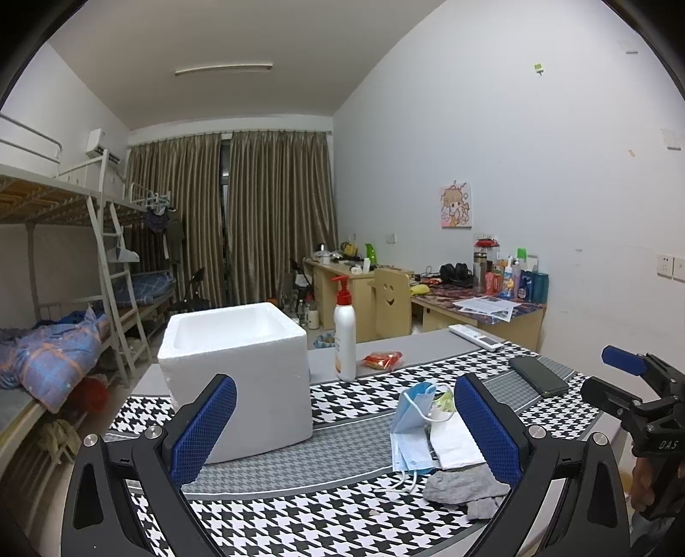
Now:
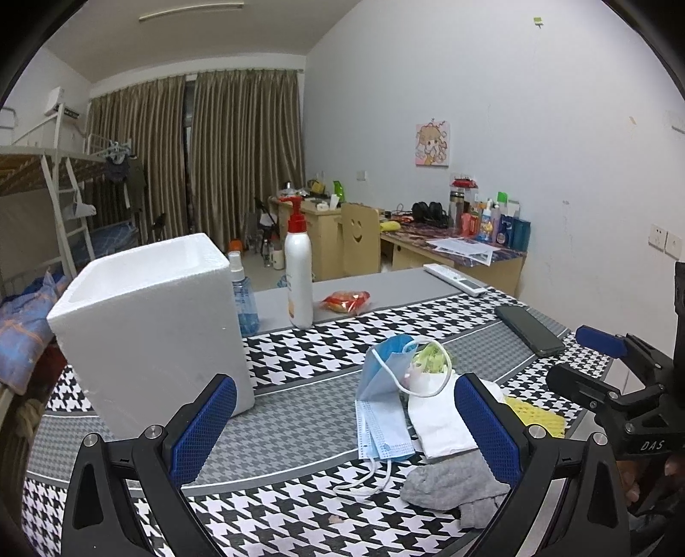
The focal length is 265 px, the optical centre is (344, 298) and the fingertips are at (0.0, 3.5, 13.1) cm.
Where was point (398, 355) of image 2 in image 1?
[422, 395]
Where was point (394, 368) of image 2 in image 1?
[420, 404]
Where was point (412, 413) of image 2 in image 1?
[433, 440]
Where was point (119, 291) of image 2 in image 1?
[220, 346]
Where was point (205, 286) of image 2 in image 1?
[287, 348]
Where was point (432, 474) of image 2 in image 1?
[446, 478]
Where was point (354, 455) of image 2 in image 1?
[389, 470]
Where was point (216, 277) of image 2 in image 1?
[297, 342]
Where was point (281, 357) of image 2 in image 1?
[331, 403]
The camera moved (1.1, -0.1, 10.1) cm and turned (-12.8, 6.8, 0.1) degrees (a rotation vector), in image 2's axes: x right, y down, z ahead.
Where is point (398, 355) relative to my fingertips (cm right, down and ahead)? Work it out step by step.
Same point in image 1: (422, 395)
Lens distortion: too large to triangulate
Depth by eye: about 22.1 cm
Right of the camera: about 4.7 cm
Down from the camera: about 4.9 cm
Offset = (right, down, depth) - fingertips = (4.7, 4.9, 22.1) - (0.0, 3.5, 13.1) = (4.7, 1.4, 9.0) cm
If I closed now, would that point be between the fingertips? no
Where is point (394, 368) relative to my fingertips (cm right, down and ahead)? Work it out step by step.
Same point in image 1: (420, 404)
Lens distortion: too large to triangulate
Depth by eye: about 22.9 cm
Right of the camera: about 4.5 cm
Down from the camera: about 6.3 cm
Offset = (right, down, depth) - fingertips = (4.5, 6.3, 22.9) - (0.0, 3.5, 13.1) = (4.5, 2.8, 9.8) cm
If I closed now, would that point be between the fingertips? no
